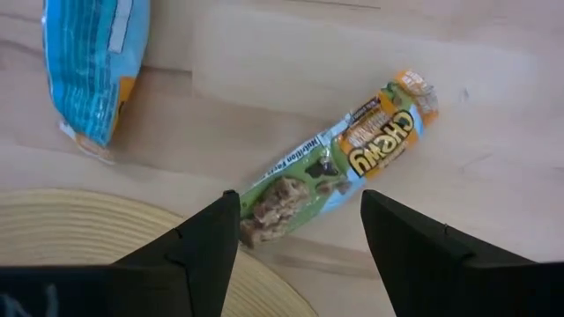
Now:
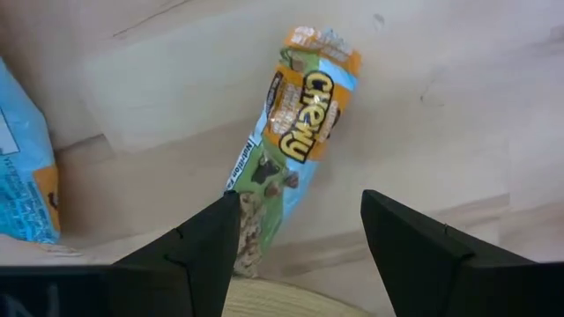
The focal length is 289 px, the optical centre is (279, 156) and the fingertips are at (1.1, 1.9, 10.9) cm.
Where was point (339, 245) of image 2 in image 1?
[334, 256]
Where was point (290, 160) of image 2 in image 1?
[351, 171]
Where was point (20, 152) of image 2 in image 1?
[120, 55]
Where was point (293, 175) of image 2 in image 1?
[347, 183]
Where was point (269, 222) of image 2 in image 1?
[306, 212]
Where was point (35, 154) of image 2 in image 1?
[129, 63]
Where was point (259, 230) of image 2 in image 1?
[294, 215]
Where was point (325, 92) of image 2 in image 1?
[404, 131]
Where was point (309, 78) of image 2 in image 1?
[400, 115]
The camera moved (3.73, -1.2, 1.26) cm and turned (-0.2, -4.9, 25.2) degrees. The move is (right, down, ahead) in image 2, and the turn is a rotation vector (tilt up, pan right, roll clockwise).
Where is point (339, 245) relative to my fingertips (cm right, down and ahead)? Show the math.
Same point in image 1: (334, 256)
Lens distortion: small
Corrected for the turn = (334, 256) rotated by (0.2, 4.9, -25.2) degrees = (398, 218)
Shift in x = 398 - 339 = 59 px
Pixels from centre = 398 - 279 = 119 px
Depth = (focal length × move right - pixels from centre × move ahead) / shift = (289 × 3.73 - 119 × 1.26) / 59 = (1077.97 - 149.94) / 59 = 928.03 / 59 = 15.7 cm
Right of the camera = (x - centre x) × depth / focal length = (339 - 279) × 15.7 / 289 = 3.3 cm
Down from the camera = (y - centre y) × depth / focal length = (245 - 156) × 15.7 / 289 = 4.8 cm
Offset = (right, down, depth) - fingertips = (3.3, 4.8, 15.7) - (1.1, 1.9, 10.9) = (2.2, 2.9, 4.8) cm
Between the fingers? no
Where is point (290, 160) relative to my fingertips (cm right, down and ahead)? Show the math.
Same point in image 1: (351, 171)
Lens distortion: small
Corrected for the turn = (351, 171) rotated by (0.2, 4.9, -25.2) degrees = (376, 132)
Shift in x = 376 - 290 = 86 px
Pixels from centre = 376 - 279 = 97 px
Depth = (focal length × move right - pixels from centre × move ahead) / shift = (289 × 3.73 - 97 × 1.26) / 86 = (1077.97 - 122.22) / 86 = 955.75 / 86 = 11.1 cm
Right of the camera = (x - centre x) × depth / focal length = (290 - 279) × 11.1 / 289 = 0.4 cm
Down from the camera = (y - centre y) × depth / focal length = (160 - 156) × 11.1 / 289 = 0.2 cm
Offset = (right, down, depth) - fingertips = (0.4, 0.2, 11.1) - (1.1, 1.9, 10.9) = (-0.7, -1.7, 0.2) cm
Between the fingers? maybe
